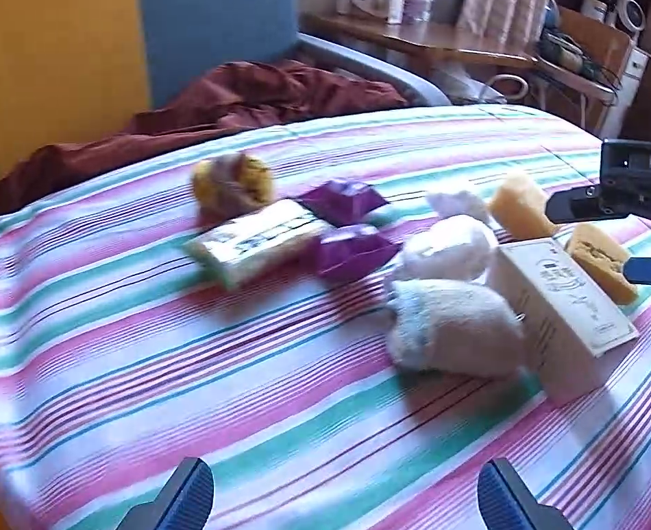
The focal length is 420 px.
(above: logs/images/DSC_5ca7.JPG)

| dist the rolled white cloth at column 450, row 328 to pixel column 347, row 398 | 6.7 centimetres |
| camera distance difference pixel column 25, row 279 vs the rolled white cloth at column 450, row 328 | 6.4 centimetres |
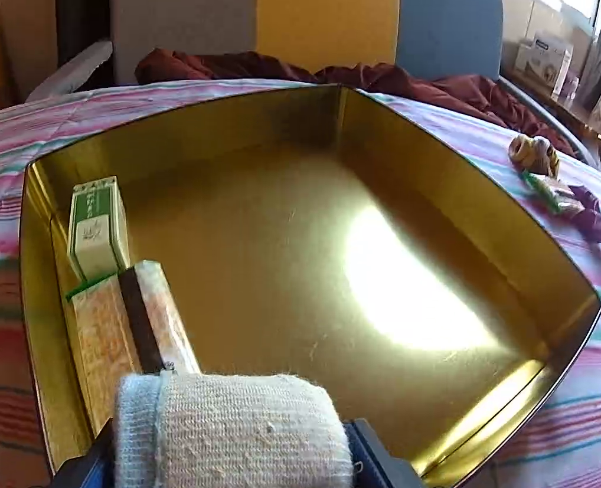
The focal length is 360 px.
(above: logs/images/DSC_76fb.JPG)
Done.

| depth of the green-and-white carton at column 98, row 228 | 18.0 centimetres |
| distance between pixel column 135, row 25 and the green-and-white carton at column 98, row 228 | 89.5 centimetres |
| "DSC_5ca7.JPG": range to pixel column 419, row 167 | 43.0 centimetres |
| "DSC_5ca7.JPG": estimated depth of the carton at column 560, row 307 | 21.2 centimetres |
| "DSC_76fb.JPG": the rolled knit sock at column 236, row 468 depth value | 7.6 centimetres |
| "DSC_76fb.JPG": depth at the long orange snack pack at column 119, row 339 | 14.1 centimetres |
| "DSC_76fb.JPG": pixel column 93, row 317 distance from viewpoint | 14.8 centimetres |
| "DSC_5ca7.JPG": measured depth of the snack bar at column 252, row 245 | 27.4 centimetres |
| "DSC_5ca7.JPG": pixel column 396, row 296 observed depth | 23.3 centimetres |
